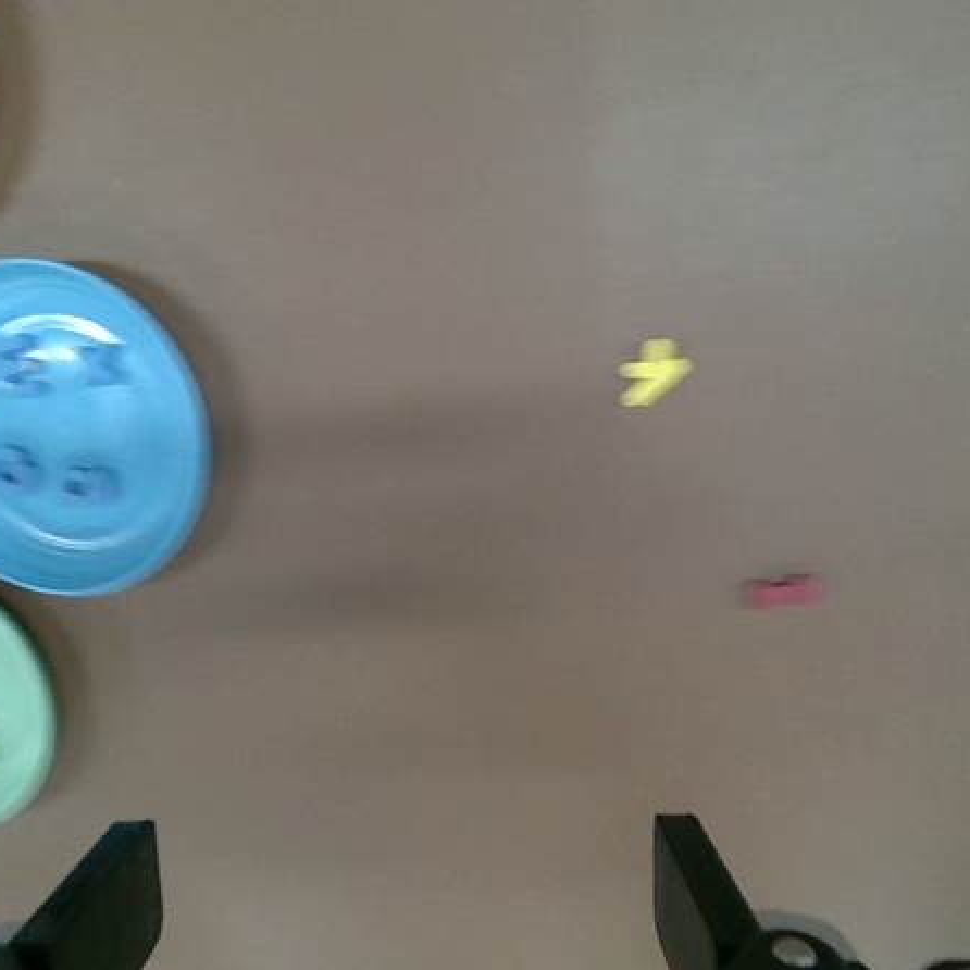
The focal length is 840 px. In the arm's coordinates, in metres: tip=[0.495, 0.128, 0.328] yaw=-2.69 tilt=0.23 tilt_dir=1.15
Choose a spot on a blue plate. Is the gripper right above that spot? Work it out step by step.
Blue plate: pixel (48, 429)
Spot straight below the gripper: (537, 480)
Offset right in the picture: about -0.296 m
Offset up in the picture: about 0.027 m
Picture right, in the arm's axes = (cos(yaw), sin(yaw)) = (cos(-2.69), sin(-2.69)) = (-0.900, -0.436)
Picture up, in the arm's axes = (-sin(yaw), cos(yaw)) = (0.436, -0.900)
Move = offset right * picture right + offset up * picture up = -0.296 * (-0.900, -0.436) + 0.027 * (0.436, -0.900) = (0.278, 0.105) m
Target = tip + move = (0.495, 0.128) + (0.278, 0.105) = (0.773, 0.233) m
Distance to move = sqrt(0.278^2 + 0.105^2) = 0.297 m
Lined up (within 0.02 m)? 0.297 >= 0.02, so no
